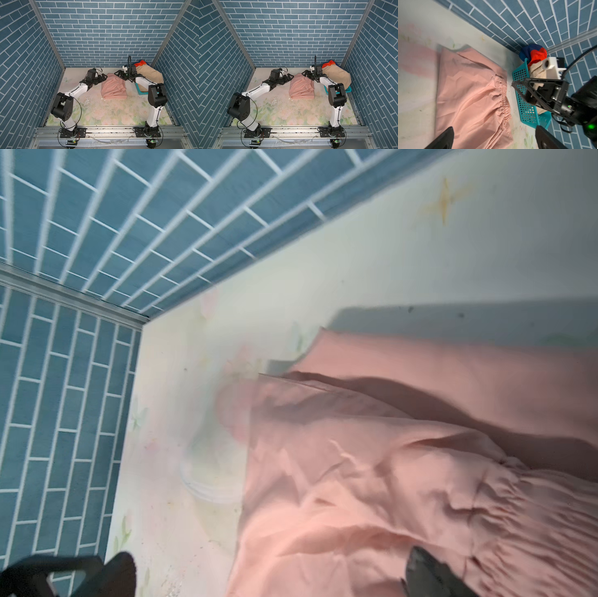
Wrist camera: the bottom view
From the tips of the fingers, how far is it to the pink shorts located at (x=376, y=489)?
~10.0 cm

